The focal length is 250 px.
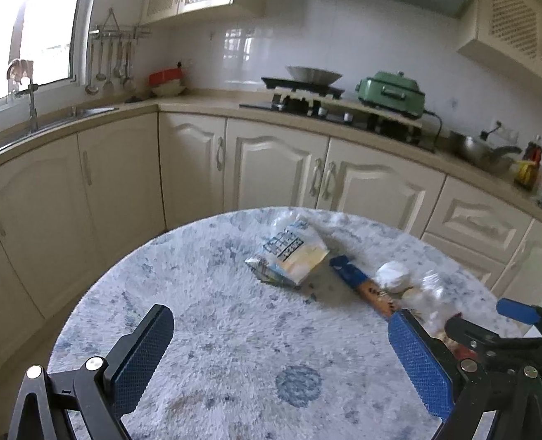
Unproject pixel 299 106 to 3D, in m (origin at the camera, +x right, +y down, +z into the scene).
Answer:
(0.122, -0.491, 1.062)

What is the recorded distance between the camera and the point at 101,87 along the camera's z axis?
1.174 m

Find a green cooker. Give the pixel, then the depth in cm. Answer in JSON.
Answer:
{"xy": [391, 94], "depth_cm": 78.6}

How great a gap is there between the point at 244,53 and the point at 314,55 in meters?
0.440

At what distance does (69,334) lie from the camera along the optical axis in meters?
0.197

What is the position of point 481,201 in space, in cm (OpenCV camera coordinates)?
(72.6, -7.6, 70.0)

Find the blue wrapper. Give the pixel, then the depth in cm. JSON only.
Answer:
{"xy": [357, 282], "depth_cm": 30.8}

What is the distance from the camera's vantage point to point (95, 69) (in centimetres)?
108.3

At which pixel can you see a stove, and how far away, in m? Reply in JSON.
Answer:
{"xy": [308, 92], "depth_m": 0.950}

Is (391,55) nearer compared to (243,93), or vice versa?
(391,55)

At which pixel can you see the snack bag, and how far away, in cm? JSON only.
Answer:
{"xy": [291, 253], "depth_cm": 30.7}

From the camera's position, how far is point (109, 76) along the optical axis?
1193 mm

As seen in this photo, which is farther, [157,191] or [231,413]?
[157,191]

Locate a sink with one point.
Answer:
(51, 124)

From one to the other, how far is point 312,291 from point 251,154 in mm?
815

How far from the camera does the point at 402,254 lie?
0.384m

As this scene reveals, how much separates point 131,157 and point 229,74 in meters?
0.863

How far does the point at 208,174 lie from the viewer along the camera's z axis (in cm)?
116.6

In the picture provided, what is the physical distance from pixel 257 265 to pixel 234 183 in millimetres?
849

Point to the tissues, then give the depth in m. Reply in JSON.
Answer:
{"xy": [395, 275], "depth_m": 0.297}

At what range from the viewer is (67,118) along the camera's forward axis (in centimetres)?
93.5

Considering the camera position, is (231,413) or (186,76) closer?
(231,413)

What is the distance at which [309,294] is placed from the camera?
0.298 metres
